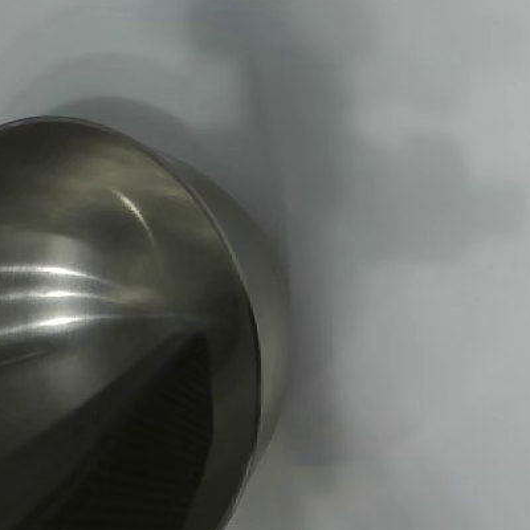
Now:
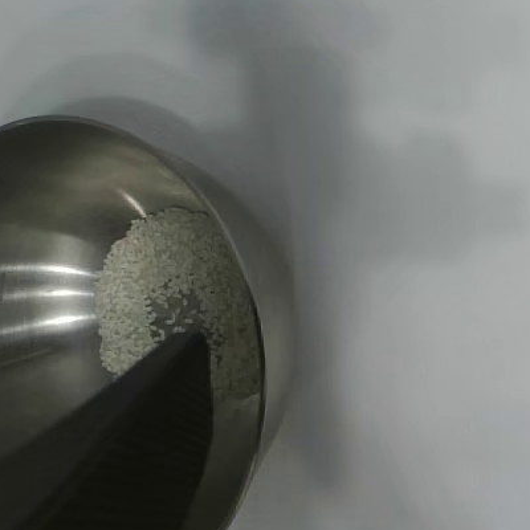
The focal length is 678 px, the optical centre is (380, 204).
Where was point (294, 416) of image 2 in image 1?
[291, 417]
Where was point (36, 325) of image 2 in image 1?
[31, 326]
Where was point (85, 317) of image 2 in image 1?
[81, 318]
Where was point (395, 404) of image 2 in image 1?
[391, 405]
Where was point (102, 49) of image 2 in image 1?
[98, 50]
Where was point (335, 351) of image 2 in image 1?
[332, 352]
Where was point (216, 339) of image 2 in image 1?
[215, 340]
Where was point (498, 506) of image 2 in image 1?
[494, 506]
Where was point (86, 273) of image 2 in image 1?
[82, 274]
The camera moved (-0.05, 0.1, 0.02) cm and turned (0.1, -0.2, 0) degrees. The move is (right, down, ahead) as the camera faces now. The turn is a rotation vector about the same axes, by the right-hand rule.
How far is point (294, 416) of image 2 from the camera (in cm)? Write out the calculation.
In image 1: (291, 417)
Lens distortion: small
With the camera's turn undone = (291, 417) rotated by (-0.1, 0.2, 0) degrees = (293, 418)
Disparity in y = 418 − 416 = 2 px, too small to triangulate
Depth ≈ 33.3 cm
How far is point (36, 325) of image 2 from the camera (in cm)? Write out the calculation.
In image 1: (31, 326)
Lens distortion: small
With the camera's turn undone = (31, 326) rotated by (-0.1, 0.2, 0) degrees = (34, 327)
Disparity in x = 34 − 36 = -2 px, too small to triangulate
Depth ≈ 33.8 cm
